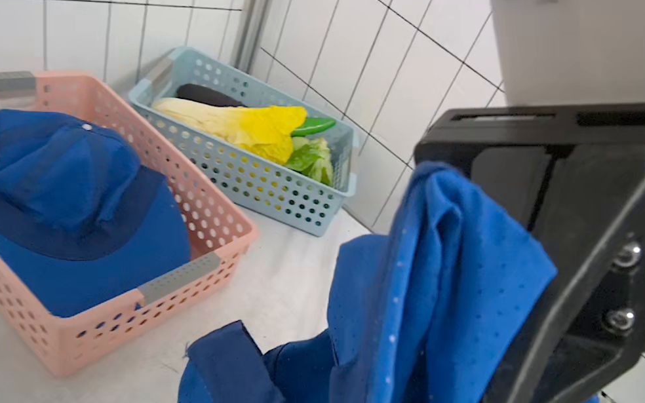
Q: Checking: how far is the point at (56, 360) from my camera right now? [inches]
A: around 13.6 in
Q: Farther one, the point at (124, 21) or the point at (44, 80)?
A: the point at (124, 21)
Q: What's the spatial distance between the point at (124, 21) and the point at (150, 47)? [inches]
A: around 2.3 in
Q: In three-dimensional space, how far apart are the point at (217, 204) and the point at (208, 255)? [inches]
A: around 3.1 in
